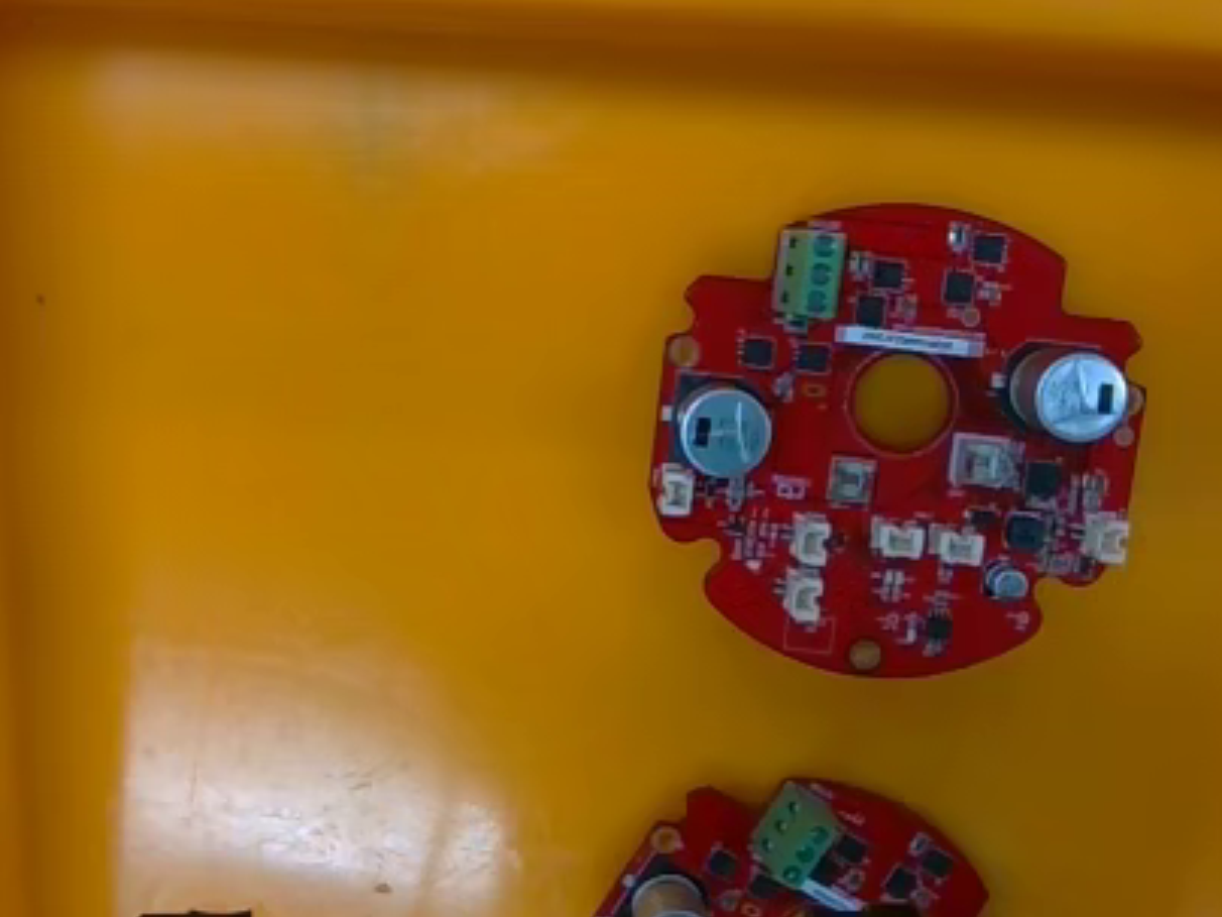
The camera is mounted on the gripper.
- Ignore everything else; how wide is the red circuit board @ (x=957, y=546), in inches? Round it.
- Around 4 in.
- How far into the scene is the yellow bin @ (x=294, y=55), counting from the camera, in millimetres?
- Around 225 mm.
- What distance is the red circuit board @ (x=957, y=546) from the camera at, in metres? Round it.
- Around 0.23 m.
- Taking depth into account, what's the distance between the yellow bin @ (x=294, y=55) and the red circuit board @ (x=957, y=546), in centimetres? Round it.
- Around 16 cm.
